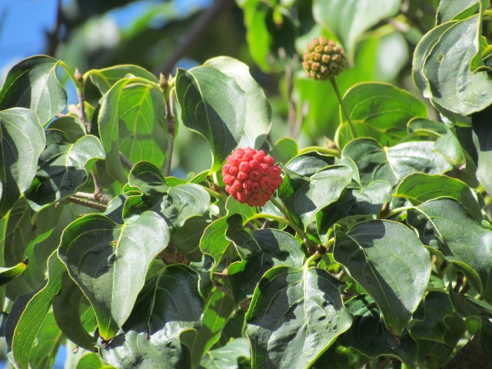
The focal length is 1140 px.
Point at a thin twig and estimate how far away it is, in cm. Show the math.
Pixel: (170, 130)
Edge pixels: (167, 176), (172, 88)
Size in the image = sqrt((172 - 167)^2 + (176 - 88)^2) = 88 px
Real size: about 4.0 cm
Depth = focal length * real size / size in the image = 1140 * 4.0 / 88 = 51.8 cm
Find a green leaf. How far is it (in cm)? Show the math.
Pixel: (112, 262)
Edge pixels: (100, 334), (121, 225)
Size in the image = sqrt((121 - 100)^2 + (334 - 225)^2) = 111 px
Real size: about 4.3 cm
Depth = focal length * real size / size in the image = 1140 * 4.3 / 111 = 44.2 cm
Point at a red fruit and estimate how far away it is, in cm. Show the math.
Pixel: (251, 176)
Edge pixels: (228, 157), (272, 194)
Size in the image = sqrt((272 - 228)^2 + (194 - 157)^2) = 57 px
Real size: about 2.3 cm
Depth = focal length * real size / size in the image = 1140 * 2.3 / 57 = 46.0 cm
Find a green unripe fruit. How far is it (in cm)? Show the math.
Pixel: (324, 59)
Edge pixels: (302, 64), (344, 53)
Size in the image = sqrt((344 - 302)^2 + (64 - 53)^2) = 43 px
Real size: about 2.1 cm
Depth = focal length * real size / size in the image = 1140 * 2.1 / 43 = 55.7 cm
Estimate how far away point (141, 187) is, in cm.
45.9
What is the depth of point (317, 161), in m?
0.490
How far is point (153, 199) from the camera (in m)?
0.462
